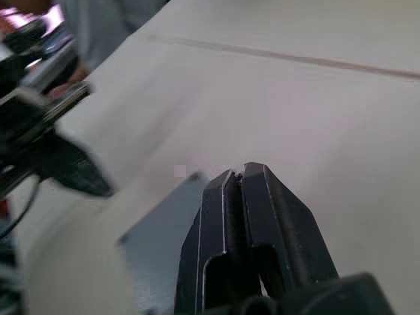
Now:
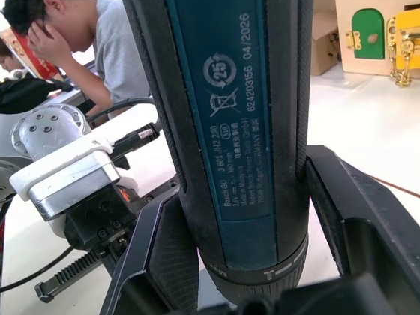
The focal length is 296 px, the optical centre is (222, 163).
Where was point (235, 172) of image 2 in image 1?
moved
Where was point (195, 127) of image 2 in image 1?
moved
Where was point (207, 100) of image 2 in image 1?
out of view
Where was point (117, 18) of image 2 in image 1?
out of view
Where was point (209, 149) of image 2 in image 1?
moved
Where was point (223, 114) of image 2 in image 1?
out of view
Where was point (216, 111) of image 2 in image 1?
out of view
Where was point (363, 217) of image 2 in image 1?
on the gripper
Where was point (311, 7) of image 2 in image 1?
out of view
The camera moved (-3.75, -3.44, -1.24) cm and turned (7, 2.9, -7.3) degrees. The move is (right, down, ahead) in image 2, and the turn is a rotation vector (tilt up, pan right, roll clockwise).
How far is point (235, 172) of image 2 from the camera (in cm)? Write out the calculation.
Match in image 1: it moved, so can't triangulate
Estimated depth ≈ 6.4 cm
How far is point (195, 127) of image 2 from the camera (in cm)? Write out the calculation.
Match in image 1: it moved, so can't triangulate
Estimated depth ≈ 6.0 cm
